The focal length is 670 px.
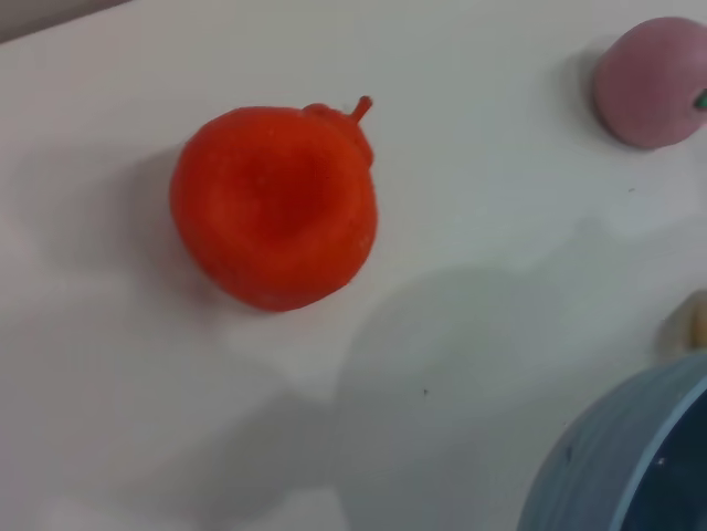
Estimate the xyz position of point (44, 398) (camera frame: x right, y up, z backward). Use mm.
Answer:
(-114, -49, -258)

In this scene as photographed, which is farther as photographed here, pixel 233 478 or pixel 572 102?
pixel 572 102

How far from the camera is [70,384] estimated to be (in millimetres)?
261

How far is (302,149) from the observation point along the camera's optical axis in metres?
0.25

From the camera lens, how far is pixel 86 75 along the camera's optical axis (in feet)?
0.98

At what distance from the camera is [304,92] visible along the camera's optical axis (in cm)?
32.4

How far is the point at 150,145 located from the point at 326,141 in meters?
0.09

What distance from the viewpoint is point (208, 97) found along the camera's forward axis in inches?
12.24

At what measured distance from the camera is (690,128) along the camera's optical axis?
13.17 inches

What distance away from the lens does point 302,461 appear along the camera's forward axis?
273mm

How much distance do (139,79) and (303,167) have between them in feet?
0.34

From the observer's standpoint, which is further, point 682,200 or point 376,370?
point 682,200

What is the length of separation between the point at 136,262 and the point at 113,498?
3.64 inches

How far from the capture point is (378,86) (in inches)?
13.18

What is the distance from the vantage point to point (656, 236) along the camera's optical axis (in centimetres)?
34.8

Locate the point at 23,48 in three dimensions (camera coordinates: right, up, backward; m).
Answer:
(-0.141, 0.096, -0.297)

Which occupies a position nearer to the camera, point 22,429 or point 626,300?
point 22,429

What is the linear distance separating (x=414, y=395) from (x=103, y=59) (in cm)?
20.4

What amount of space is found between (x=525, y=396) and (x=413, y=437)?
0.186 feet

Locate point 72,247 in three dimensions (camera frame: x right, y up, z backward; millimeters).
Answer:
(-112, 9, -277)

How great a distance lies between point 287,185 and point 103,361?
0.331 feet
